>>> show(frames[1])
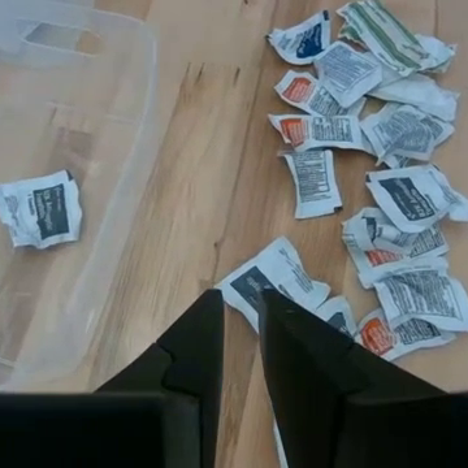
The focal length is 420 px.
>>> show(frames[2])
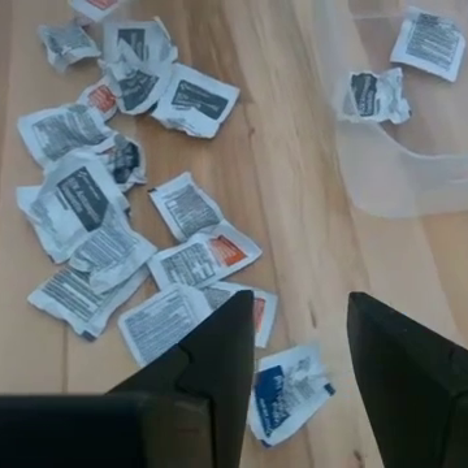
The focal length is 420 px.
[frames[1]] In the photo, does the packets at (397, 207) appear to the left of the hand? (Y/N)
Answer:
N.
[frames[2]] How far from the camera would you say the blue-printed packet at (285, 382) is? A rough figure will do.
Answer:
Close to 225 millimeters.
